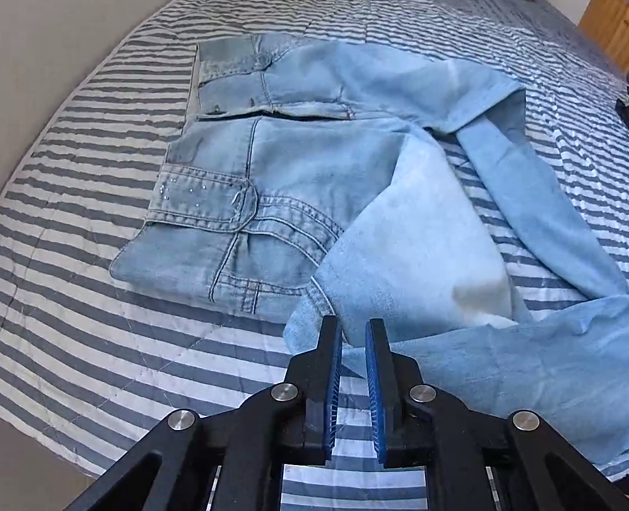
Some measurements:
Which object lies further away from the lens, the point at (439,289) or the point at (94,209)? Format: JSON
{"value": "point at (94,209)"}
What's nearer the camera in this picture, the point at (355,395) or the point at (363,157)? Format: JSON
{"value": "point at (355,395)"}
What's the as-the-crow-flies distance from the point at (94,209) to the point at (466,287) in millimeters? No need to be exact. Format: JSON
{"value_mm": 341}
How far do you reckon the point at (439,289) is from the point at (406,234) in millimeters? No need to be exact. Format: JSON
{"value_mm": 48}
I'd like to know the distance between the point at (407,302) and the point at (355,395). Measure in millimeters. No need to be exact. Format: JSON
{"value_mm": 74}
